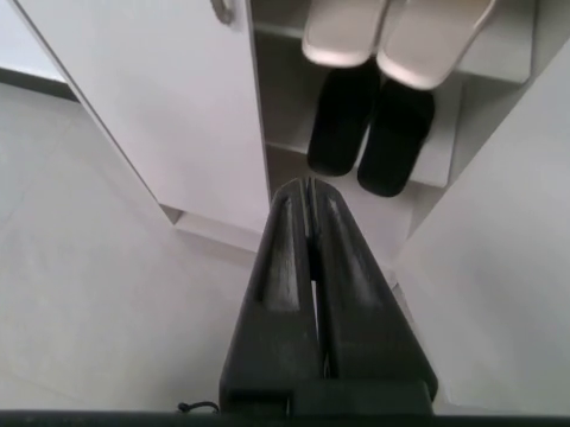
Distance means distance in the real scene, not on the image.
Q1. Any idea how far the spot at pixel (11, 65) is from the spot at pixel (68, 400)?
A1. Straight line: 37.2 inches.

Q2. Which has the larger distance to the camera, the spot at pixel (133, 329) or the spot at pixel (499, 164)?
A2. It's the spot at pixel (133, 329).

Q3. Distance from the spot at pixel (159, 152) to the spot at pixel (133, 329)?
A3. Just about 19.9 inches.

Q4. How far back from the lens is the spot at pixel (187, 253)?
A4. Looks like 39.6 inches.

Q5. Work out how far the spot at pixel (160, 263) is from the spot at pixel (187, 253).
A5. Approximately 2.8 inches.

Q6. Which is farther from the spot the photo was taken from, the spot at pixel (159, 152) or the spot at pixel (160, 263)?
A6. The spot at pixel (160, 263) sits farther back.

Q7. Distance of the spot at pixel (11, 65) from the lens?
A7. Somewhere near 44.2 inches.

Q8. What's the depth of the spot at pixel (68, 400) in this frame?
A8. Around 35.0 inches.

